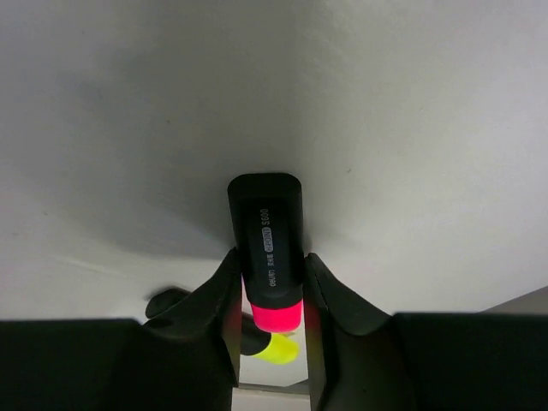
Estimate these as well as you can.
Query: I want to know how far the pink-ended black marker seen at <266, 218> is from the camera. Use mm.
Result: About 113mm
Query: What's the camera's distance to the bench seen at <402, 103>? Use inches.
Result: About 3.7in
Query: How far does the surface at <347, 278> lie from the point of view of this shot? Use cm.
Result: About 17.1cm
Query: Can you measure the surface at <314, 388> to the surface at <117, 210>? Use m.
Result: About 0.087m
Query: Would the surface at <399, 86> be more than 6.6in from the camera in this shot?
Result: No
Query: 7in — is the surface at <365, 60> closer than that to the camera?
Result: Yes
